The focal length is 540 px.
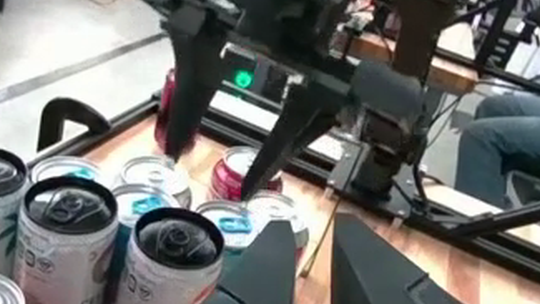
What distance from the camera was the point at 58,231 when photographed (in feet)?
0.946

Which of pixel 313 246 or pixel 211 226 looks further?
pixel 211 226

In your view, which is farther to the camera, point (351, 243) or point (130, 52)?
point (130, 52)

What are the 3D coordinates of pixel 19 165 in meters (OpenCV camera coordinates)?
(-0.156, 0.008, 0.327)

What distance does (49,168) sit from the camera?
1.214 feet

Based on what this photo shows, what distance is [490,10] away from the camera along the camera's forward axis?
1830mm

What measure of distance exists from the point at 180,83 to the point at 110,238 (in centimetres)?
9.9

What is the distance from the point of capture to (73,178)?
33.0cm

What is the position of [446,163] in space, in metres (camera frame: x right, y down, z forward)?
(0.679, 0.045, 2.120)

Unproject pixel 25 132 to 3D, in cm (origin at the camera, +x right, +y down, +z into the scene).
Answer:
(-107.3, -8.7, 230.6)

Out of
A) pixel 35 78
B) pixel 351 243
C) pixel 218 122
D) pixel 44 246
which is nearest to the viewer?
pixel 351 243

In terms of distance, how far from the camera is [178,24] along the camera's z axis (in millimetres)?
304

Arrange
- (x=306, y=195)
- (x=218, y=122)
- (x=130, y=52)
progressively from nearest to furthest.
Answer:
(x=306, y=195) → (x=218, y=122) → (x=130, y=52)

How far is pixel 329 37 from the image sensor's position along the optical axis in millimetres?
304

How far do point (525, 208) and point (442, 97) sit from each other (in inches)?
39.67

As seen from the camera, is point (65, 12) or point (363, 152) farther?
point (65, 12)

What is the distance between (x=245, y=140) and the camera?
86.6 cm

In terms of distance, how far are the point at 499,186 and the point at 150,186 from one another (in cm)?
180.4

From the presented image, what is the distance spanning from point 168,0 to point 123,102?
2.599 metres

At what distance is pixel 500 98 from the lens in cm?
207.1

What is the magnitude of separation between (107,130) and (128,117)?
0.221 ft

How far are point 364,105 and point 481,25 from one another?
183.4 centimetres

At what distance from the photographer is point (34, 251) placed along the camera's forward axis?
0.294 m
